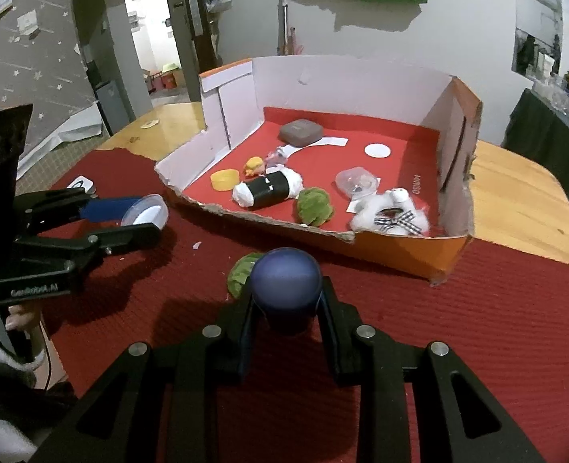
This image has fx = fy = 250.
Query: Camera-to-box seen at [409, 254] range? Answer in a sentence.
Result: I'd say 133 millimetres.
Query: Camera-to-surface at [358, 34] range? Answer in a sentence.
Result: I'd say 803 millimetres.
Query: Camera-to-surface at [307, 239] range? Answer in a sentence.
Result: I'd say 171 millimetres.
